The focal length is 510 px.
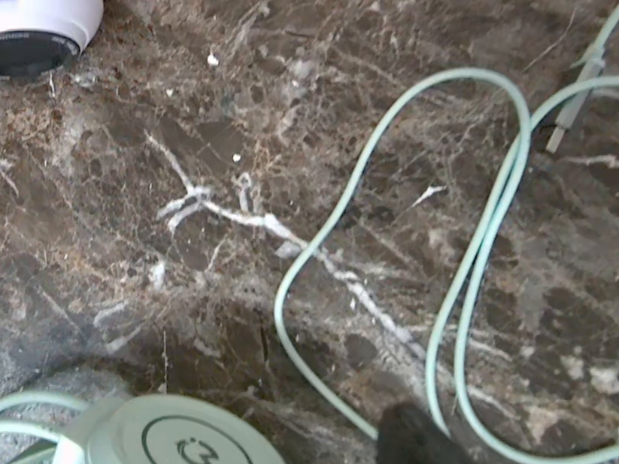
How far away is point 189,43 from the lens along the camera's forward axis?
28.5cm

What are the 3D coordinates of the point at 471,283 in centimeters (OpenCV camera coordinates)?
(7.5, 2.1, 29.1)

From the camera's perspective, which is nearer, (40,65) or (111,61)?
(40,65)

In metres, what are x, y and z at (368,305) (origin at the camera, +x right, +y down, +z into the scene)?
(0.026, 0.034, 0.293)

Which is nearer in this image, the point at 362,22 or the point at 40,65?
the point at 40,65

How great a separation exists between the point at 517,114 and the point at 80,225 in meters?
0.241

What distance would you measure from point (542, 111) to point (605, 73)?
45mm

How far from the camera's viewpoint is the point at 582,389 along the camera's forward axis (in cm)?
29.8

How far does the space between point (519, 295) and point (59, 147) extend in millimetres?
259

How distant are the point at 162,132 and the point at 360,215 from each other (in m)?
0.119

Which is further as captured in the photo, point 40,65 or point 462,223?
point 462,223

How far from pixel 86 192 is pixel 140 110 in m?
0.057

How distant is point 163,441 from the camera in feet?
0.759

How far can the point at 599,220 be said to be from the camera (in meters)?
0.299

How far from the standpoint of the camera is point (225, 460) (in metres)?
0.239

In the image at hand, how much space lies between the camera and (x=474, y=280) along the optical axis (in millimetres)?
291

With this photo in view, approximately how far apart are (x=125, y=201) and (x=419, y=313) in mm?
167

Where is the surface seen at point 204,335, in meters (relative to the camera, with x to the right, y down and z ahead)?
(-0.060, 0.053, 0.287)

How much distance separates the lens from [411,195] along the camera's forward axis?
0.293 metres

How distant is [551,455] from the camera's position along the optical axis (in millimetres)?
298

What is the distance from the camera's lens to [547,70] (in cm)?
29.7
